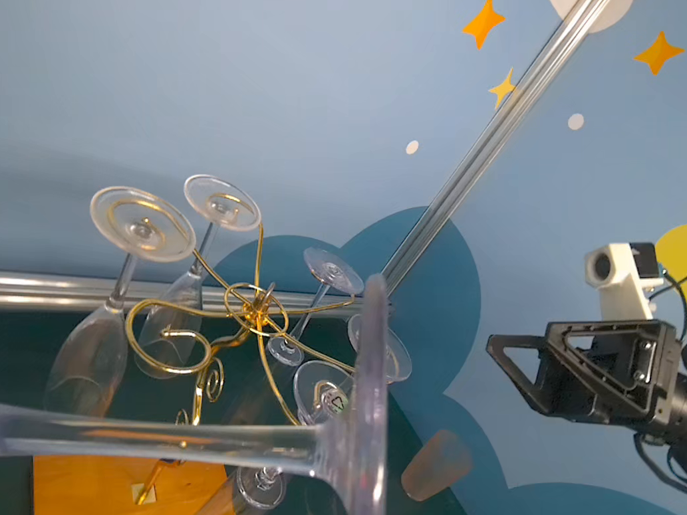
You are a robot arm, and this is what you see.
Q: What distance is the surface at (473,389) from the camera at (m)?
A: About 0.835 m
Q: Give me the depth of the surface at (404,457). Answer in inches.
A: About 31.1 in
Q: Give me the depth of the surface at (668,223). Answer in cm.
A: About 65.1 cm
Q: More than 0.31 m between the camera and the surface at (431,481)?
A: Yes
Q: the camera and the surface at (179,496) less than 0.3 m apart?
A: No
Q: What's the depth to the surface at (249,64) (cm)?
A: About 55.4 cm
